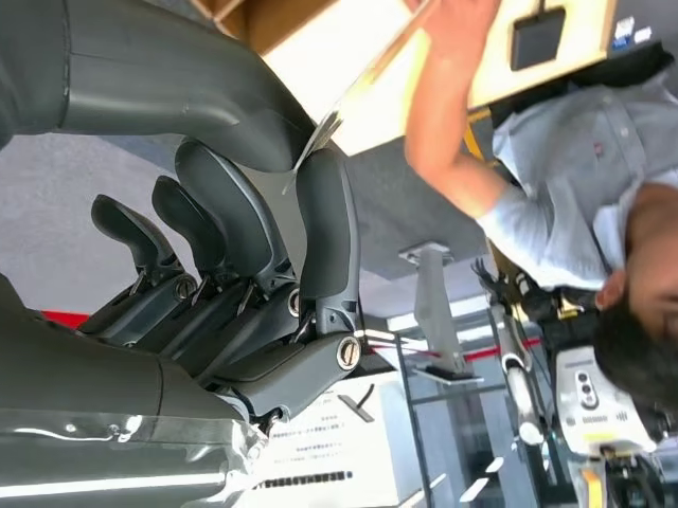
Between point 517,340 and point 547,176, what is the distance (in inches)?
59.32

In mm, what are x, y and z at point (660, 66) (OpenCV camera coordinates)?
(605, -354, 841)

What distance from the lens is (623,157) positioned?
27.95 inches

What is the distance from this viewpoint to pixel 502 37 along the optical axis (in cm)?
53.0

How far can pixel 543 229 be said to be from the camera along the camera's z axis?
71.6 centimetres

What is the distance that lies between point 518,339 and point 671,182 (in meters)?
1.535

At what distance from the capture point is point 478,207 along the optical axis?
71.7cm

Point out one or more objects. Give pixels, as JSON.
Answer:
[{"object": "thin pale card", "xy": [342, 104]}]

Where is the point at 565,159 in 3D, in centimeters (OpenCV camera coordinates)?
(37.6, -15.8, 74.9)

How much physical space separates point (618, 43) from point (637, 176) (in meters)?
0.237

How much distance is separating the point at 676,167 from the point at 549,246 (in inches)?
8.41

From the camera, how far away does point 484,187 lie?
2.294ft

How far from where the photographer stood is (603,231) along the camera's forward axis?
677mm

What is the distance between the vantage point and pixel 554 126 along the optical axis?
32.19 inches

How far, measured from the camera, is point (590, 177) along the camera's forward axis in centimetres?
71.9
